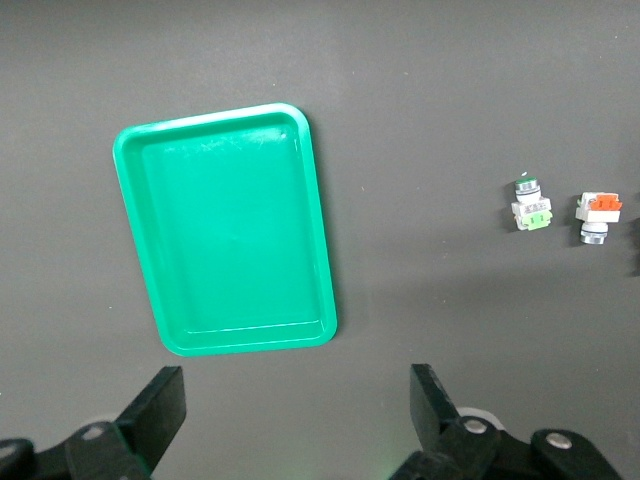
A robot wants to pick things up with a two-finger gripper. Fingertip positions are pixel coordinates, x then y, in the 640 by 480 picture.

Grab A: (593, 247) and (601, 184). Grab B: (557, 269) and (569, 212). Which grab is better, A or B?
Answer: A

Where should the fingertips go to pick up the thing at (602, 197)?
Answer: [[589, 246], [603, 187]]

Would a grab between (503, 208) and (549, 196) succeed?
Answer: Yes

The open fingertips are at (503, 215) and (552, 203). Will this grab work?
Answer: Yes

